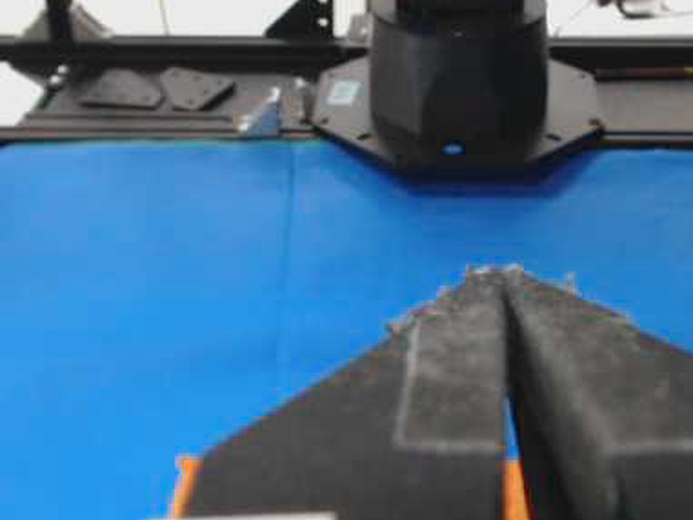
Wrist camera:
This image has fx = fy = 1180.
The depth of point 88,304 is 62 centimeters.
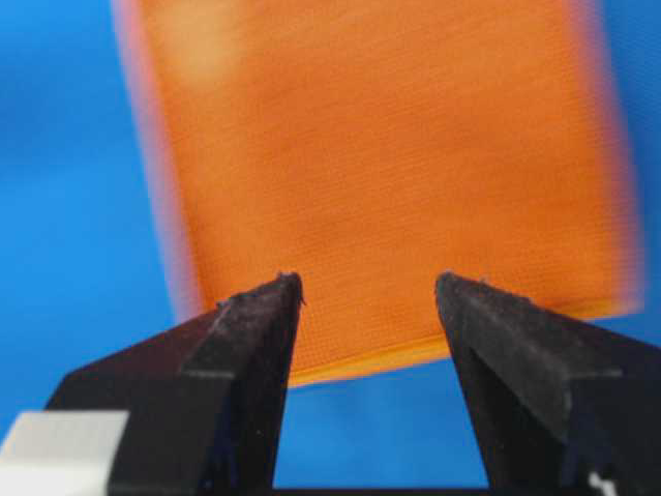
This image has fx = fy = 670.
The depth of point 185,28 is 24 centimeters.
